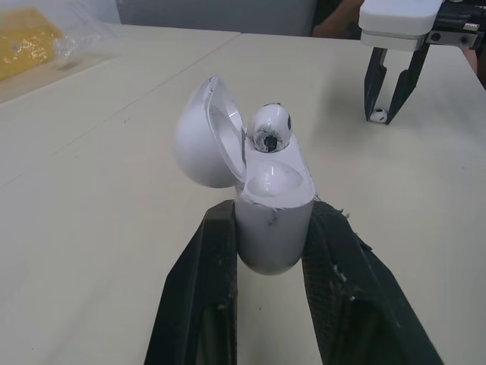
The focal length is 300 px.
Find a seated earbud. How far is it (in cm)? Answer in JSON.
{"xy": [270, 128], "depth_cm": 8.1}
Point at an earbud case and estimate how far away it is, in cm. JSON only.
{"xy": [262, 189], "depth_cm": 7.3}
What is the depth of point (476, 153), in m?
0.258
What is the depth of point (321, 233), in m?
0.071
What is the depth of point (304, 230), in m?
0.075
